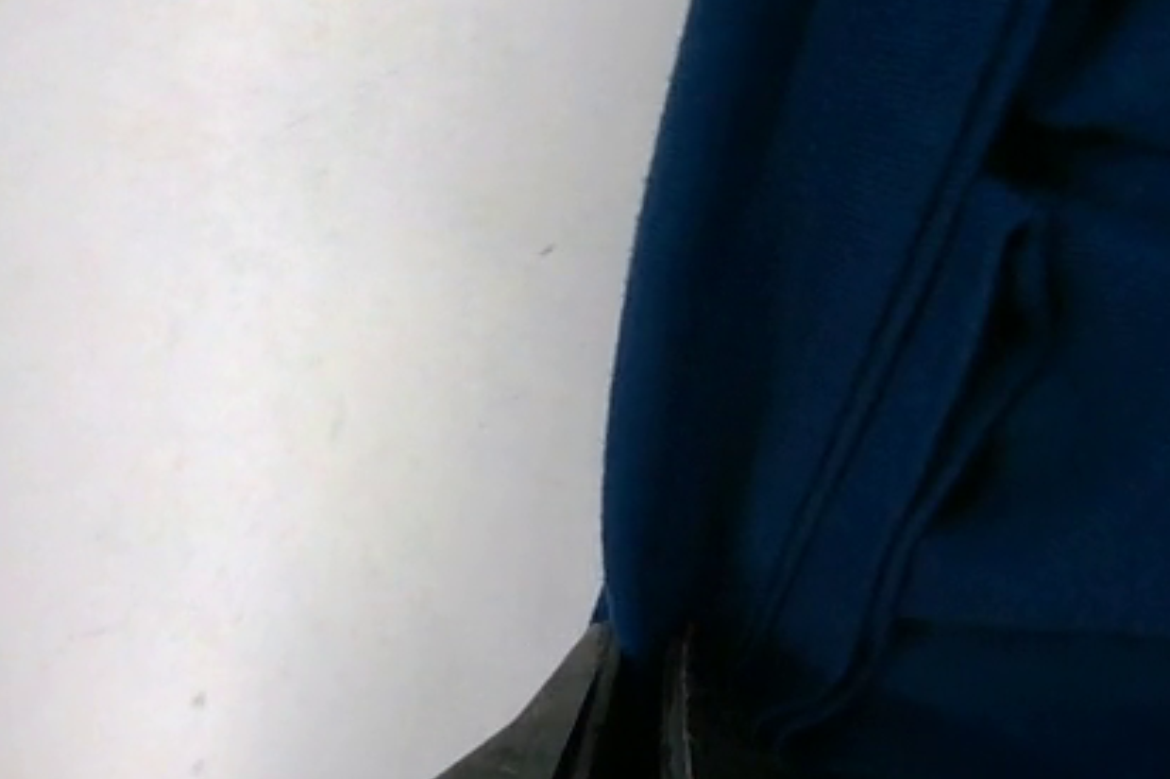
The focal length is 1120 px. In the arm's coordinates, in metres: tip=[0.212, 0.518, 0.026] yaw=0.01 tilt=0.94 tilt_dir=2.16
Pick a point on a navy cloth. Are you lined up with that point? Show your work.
Navy cloth: at (1092, 412)
Going straight down, the gripper lands at: (694, 641)
Offset right in the picture ~ 0.056 m
Offset up in the picture ~ 0.033 m
Picture right, in the arm's axes = (cos(yaw), sin(yaw)) = (cos(0.01), sin(0.01)) = (1.000, 0.010)
Picture up, in the arm's axes = (-sin(yaw), cos(yaw)) = (-0.010, 1.000)
Move = offset right * picture right + offset up * picture up = 0.056 * (1.000, 0.010) + 0.033 * (-0.010, 1.000) = (0.056, 0.034) m
New position = tip + move = (0.212, 0.518) + (0.056, 0.034) = (0.268, 0.552) m
Length of the move = sqrt(0.056**2 + 0.034**2) = 0.066 m
Lined up (within 0.02 m)? 0.066 >= 0.02, so no
